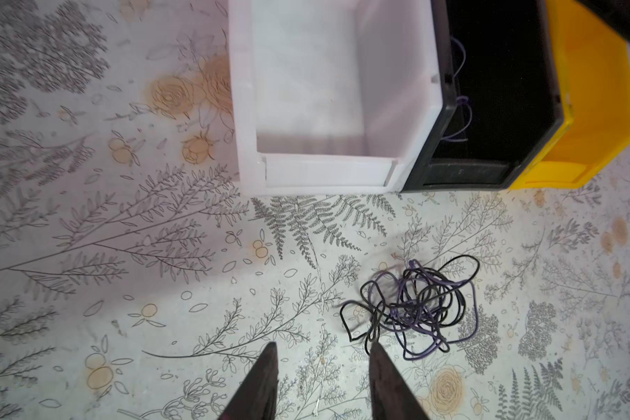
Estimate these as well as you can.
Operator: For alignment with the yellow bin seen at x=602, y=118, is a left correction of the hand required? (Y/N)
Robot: N
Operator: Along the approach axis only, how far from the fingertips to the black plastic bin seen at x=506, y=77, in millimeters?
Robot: approx. 174 mm
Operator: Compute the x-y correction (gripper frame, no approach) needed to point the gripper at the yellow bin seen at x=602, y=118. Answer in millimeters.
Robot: 275 mm right; 65 mm up
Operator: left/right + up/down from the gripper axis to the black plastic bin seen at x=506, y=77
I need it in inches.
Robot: 6.2 in right; 3.8 in up
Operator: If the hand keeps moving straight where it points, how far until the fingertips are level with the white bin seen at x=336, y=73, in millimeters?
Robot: approx. 178 mm
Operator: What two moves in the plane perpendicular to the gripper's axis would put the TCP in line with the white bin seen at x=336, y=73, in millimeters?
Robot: 8 mm right; 101 mm up
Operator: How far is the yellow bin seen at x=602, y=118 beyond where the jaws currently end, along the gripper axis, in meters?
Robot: approx. 0.189 m
